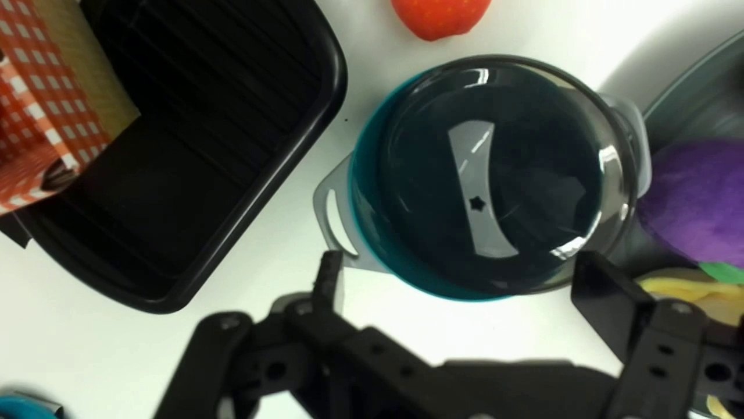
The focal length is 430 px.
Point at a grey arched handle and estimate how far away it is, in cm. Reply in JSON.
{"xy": [360, 261], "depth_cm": 21.5}
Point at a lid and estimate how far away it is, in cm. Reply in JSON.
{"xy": [507, 170], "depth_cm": 17.6}
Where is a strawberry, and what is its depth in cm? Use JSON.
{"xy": [437, 19], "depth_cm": 21.2}
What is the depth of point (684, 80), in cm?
21.1
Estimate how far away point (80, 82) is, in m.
0.20
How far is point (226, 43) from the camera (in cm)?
26.7
